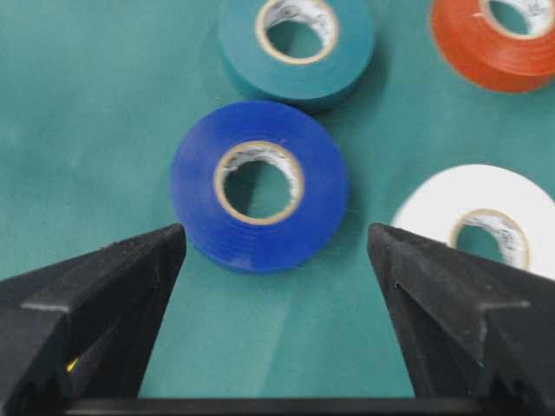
How far from the camera would you say the surface at (156,172) is? Measure in cm.
25.2
Compute the depth of the surface at (146,315) in camera coordinates. Measure in cm.
13.0
Compute the depth of the surface at (73,185) in camera coordinates. Measure in cm.
24.8
